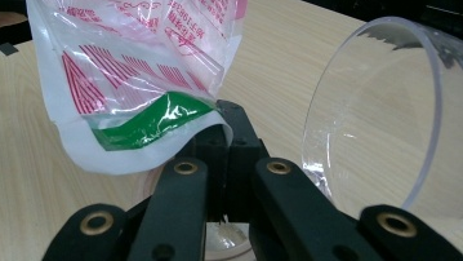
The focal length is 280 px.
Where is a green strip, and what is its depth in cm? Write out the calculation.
Location: (176, 109)
Edges: (102, 145), (197, 99)
Span in the image = √((197 - 102)² + (145 - 99)²) = 106 px
Physical span ≈ 3.3 cm
Depth = focal length · physical span / span in the image = 280 · 3.3 / 106 = 8.7 cm
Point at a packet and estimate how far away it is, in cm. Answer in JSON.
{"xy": [98, 5], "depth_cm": 10.7}
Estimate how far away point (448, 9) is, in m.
1.624
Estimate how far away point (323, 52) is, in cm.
41.8
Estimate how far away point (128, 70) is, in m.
0.093
